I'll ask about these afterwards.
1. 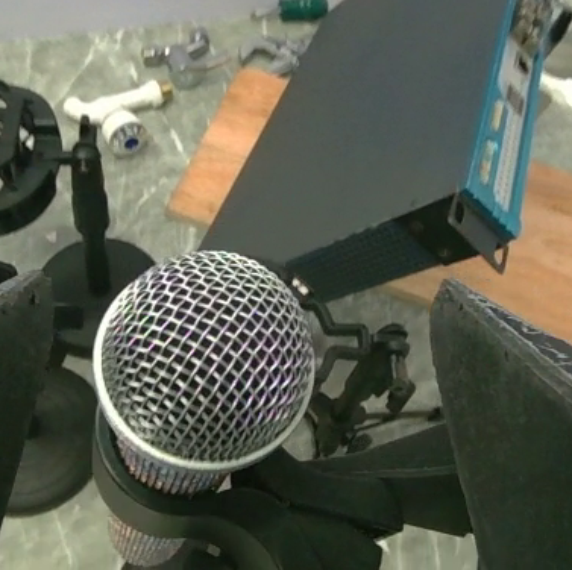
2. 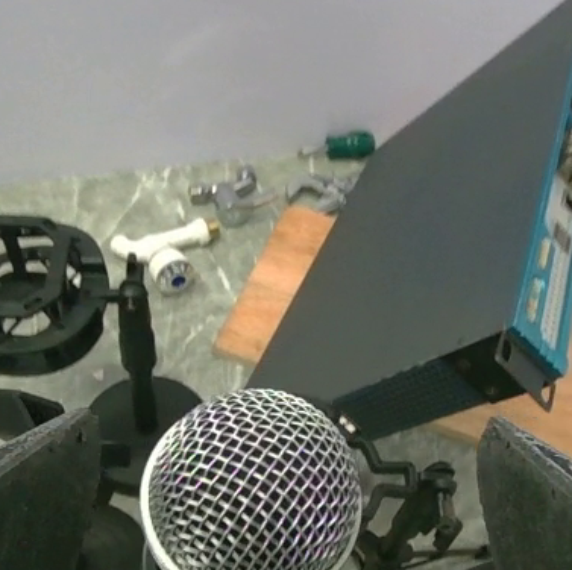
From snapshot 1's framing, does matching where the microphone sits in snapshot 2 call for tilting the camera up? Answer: yes
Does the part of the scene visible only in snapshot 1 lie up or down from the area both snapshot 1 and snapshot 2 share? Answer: down
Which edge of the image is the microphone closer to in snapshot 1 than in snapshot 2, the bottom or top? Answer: top
